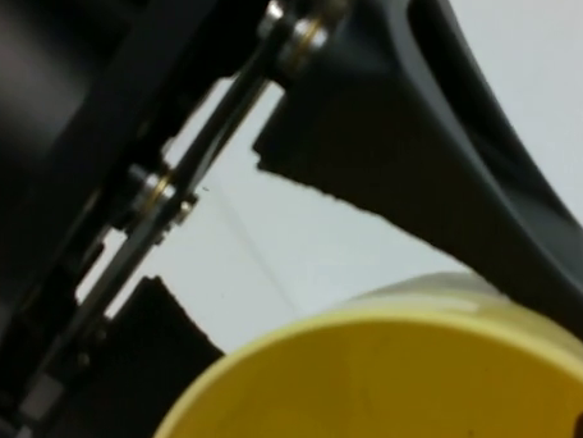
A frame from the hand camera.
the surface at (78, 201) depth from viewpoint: 5 inches
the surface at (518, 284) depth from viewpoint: 5 inches
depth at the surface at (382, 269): 34 inches
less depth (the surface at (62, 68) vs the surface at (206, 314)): the surface at (62, 68)
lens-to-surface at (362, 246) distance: 35 inches
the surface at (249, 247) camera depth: 40 inches
